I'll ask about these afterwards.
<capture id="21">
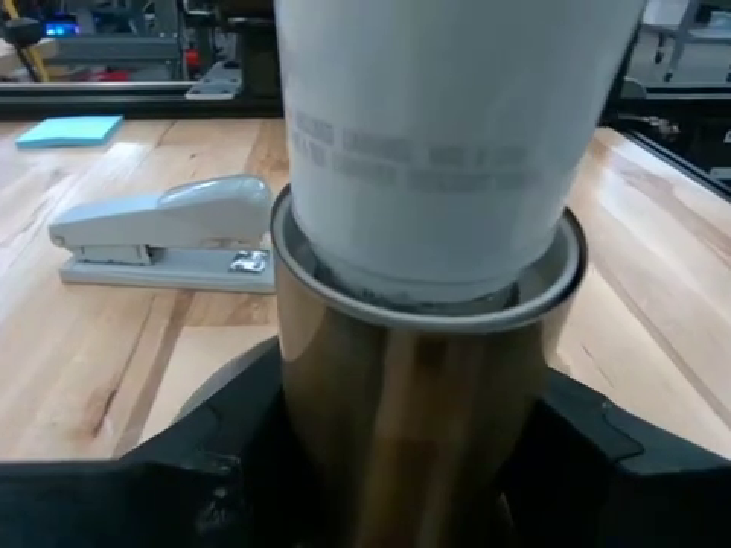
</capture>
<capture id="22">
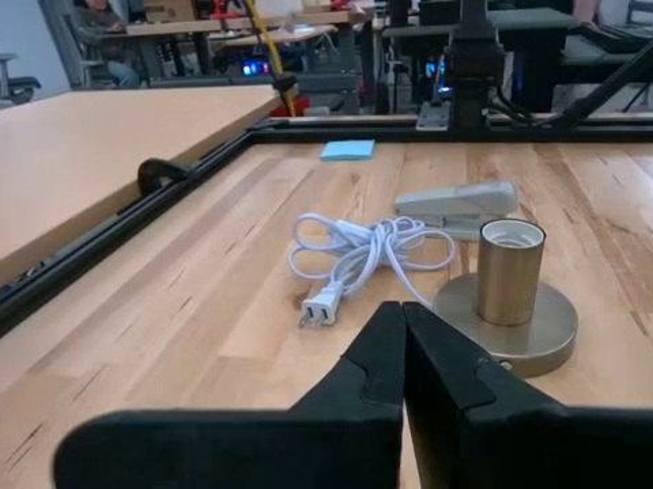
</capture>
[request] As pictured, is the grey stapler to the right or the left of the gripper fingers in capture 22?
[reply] Right.
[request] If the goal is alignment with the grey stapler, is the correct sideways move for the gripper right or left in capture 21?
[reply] Left.
